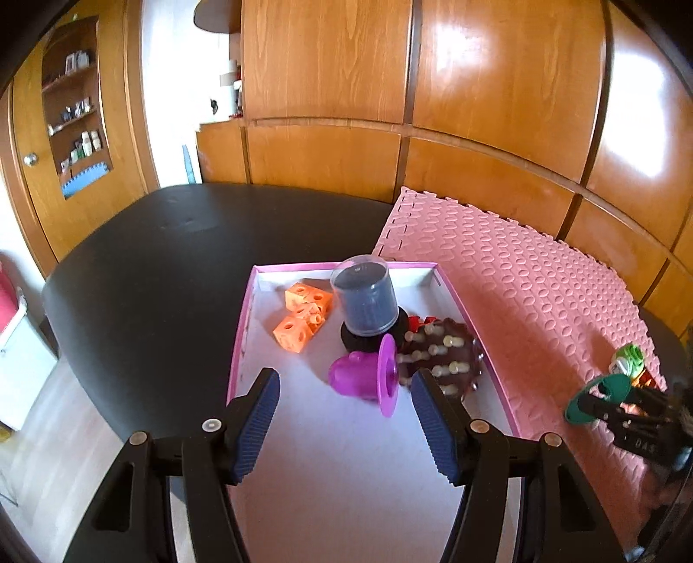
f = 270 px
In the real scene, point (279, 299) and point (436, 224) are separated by 276 millimeters, point to point.
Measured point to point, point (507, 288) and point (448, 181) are 271 millimeters apart.
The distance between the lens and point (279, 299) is 251 millimeters.
